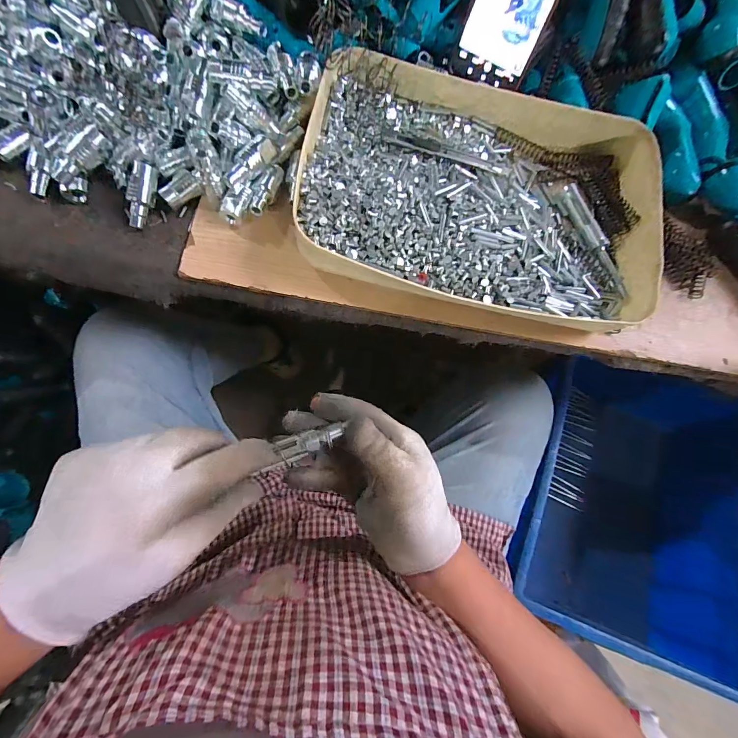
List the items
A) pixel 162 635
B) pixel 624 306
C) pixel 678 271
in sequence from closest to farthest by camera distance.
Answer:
pixel 162 635 → pixel 624 306 → pixel 678 271

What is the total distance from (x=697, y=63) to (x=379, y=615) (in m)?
0.616

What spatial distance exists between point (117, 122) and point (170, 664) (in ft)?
1.236

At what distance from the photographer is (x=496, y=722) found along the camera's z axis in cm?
17.6

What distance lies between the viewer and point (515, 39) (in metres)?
0.348

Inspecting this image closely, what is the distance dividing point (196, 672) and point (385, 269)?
0.886ft

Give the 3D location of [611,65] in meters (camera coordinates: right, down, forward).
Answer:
(0.256, -0.320, 0.376)

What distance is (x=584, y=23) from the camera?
367 millimetres

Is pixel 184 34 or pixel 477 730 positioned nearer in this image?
pixel 477 730

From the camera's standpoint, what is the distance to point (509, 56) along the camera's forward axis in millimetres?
355

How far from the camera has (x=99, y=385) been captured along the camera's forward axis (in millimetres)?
378

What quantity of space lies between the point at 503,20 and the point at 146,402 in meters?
0.531

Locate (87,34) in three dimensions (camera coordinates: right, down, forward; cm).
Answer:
(-23.3, -27.7, 29.5)

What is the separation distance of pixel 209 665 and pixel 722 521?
26.52 inches

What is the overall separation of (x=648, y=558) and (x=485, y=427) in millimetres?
359

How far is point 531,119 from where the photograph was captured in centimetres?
36.0

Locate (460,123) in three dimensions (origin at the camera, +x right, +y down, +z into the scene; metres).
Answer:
(0.095, -0.254, 0.369)

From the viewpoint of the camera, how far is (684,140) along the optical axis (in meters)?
0.389

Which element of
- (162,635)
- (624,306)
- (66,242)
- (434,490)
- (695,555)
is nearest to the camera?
(162,635)

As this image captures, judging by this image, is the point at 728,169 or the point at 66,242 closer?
the point at 66,242

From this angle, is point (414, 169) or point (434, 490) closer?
point (434, 490)

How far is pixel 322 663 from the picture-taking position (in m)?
0.181

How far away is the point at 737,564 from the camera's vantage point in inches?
18.48
